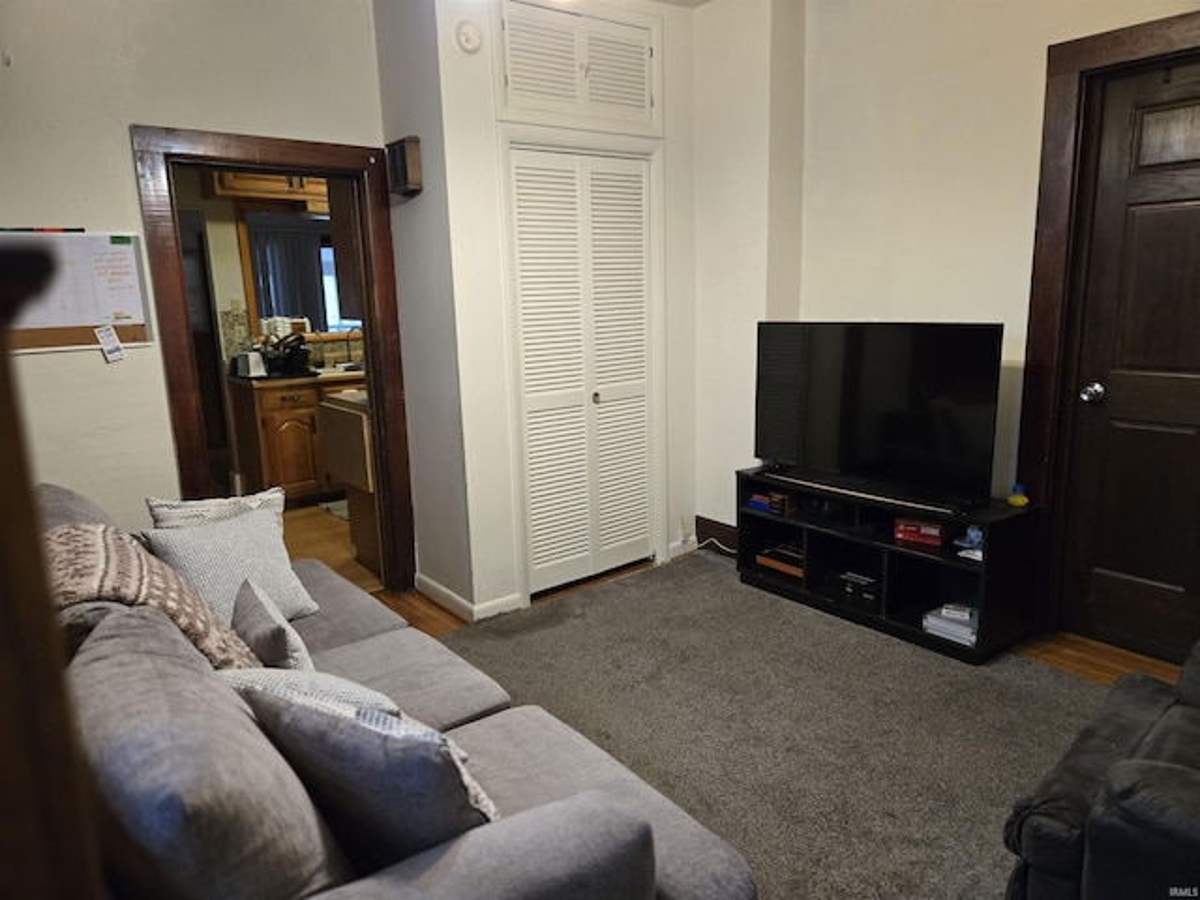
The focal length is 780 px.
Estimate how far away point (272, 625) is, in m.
1.807
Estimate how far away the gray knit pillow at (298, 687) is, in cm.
137.6
